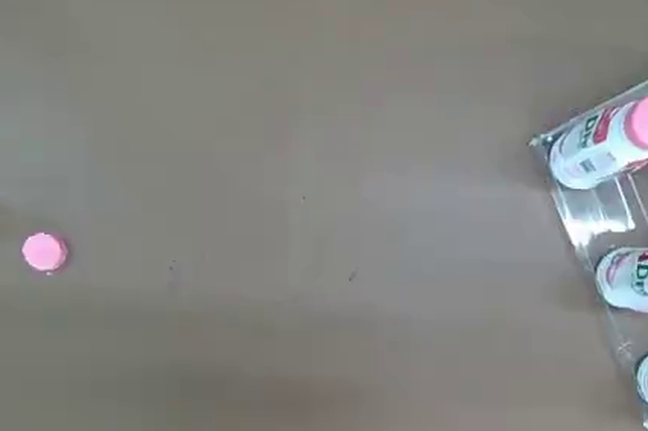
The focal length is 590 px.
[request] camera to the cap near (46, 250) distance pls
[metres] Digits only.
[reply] 0.622
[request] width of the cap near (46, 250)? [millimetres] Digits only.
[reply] 47
